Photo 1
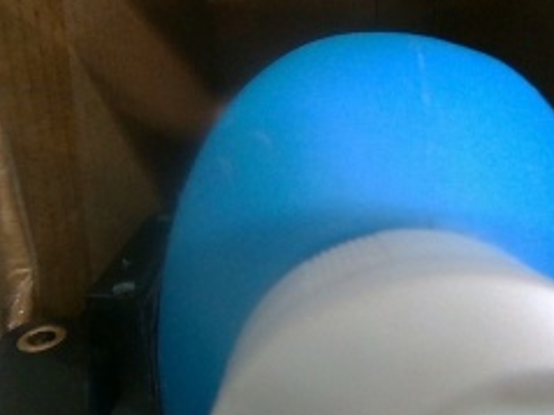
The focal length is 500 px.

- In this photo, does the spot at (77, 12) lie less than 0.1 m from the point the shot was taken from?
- Yes.
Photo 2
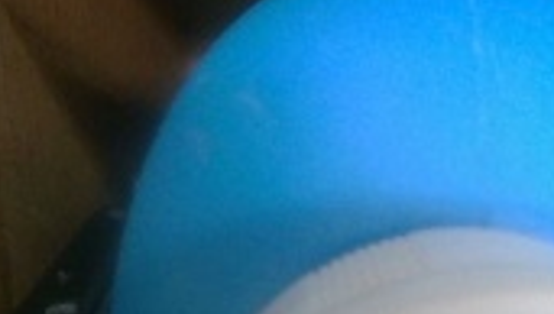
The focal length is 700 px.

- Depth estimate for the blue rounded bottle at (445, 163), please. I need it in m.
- Approx. 0.063 m.
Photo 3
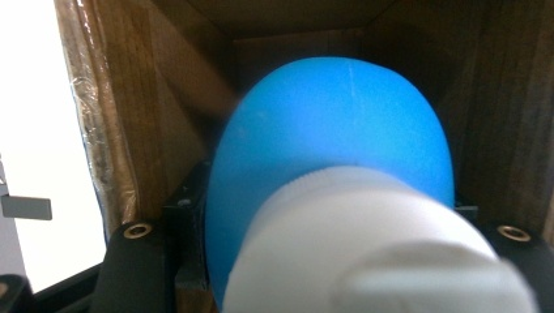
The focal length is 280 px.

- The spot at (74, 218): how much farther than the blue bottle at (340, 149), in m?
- Approx. 0.187 m.
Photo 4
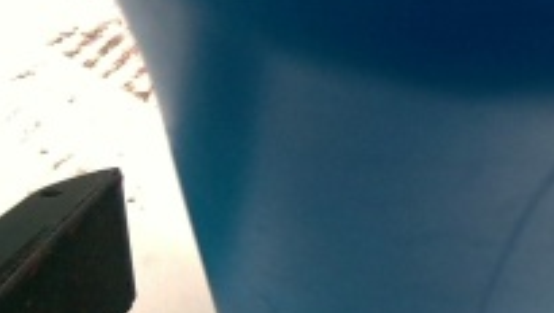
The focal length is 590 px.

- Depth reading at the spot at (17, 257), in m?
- Approx. 0.073 m.
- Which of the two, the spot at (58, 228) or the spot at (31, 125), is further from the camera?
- The spot at (31, 125).
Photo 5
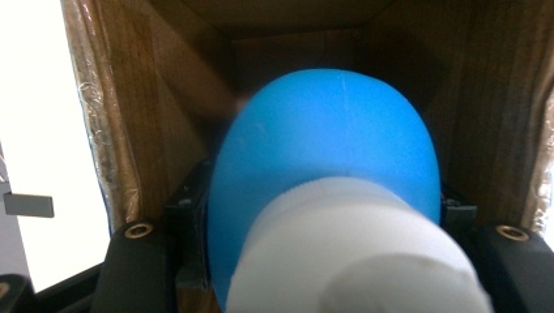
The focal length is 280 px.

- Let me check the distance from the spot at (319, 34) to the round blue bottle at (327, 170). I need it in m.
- Approx. 0.163 m.
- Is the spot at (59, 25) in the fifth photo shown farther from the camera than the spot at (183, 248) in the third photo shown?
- Yes.
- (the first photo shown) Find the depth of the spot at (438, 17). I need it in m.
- Approx. 0.194 m.
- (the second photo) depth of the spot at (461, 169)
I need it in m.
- Approx. 0.063 m.
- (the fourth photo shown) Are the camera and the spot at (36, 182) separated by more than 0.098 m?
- Yes.
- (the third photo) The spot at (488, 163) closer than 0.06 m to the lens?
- No.
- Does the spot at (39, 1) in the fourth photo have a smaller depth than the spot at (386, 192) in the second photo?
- No.
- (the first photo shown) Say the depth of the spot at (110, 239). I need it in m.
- Approx. 0.086 m.
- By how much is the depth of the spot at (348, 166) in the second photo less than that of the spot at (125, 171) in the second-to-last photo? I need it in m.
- 0.153 m.
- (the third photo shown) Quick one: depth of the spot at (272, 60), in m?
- Approx. 0.202 m.
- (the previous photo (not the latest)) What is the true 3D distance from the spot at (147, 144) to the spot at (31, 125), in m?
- Approx. 0.046 m.
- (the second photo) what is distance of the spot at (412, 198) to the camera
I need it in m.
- Approx. 0.063 m.
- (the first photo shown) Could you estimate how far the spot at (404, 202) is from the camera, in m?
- Approx. 0.063 m.
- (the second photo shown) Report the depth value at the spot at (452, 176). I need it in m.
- Approx. 0.063 m.
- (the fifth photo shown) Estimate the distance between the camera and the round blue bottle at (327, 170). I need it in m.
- Approx. 0.062 m.
